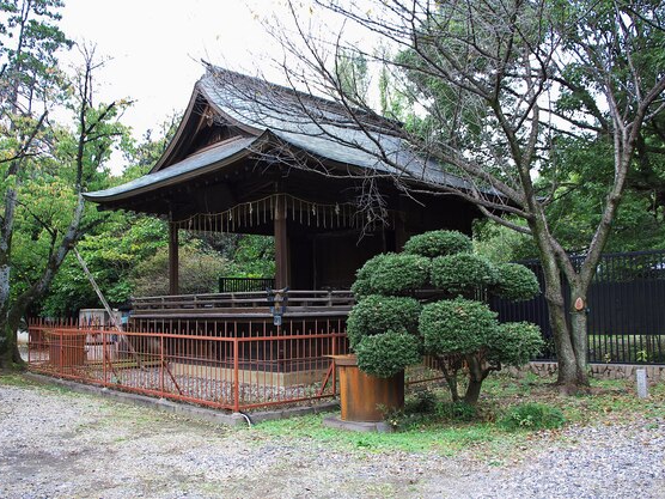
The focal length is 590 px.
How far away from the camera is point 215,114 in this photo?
14035 millimetres

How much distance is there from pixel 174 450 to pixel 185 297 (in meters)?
6.55

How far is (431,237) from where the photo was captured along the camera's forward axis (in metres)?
8.31

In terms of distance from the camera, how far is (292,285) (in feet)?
54.2

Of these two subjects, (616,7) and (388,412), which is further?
(616,7)

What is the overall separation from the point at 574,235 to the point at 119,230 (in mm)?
18085

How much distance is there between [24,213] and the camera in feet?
54.6

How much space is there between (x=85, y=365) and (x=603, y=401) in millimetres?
9929

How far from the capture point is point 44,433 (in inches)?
311

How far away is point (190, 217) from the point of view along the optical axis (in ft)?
46.9

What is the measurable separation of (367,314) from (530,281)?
2.41 meters

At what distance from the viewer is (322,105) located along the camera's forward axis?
14.8 metres

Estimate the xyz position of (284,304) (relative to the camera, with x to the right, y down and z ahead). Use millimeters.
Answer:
(-886, 1004, 10788)

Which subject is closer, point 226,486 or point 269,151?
point 226,486

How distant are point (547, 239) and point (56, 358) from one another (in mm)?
10875

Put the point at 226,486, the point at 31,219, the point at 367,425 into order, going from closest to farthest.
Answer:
the point at 226,486 < the point at 367,425 < the point at 31,219

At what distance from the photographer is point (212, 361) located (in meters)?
9.57

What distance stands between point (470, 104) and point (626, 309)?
479 centimetres

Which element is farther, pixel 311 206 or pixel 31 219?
pixel 31 219

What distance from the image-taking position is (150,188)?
13.0m

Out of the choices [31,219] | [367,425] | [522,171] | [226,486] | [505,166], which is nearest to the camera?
[226,486]

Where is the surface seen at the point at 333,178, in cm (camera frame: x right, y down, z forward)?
(1, -150, 1258)

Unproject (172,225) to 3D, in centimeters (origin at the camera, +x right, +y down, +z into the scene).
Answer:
(-402, -60, 1482)
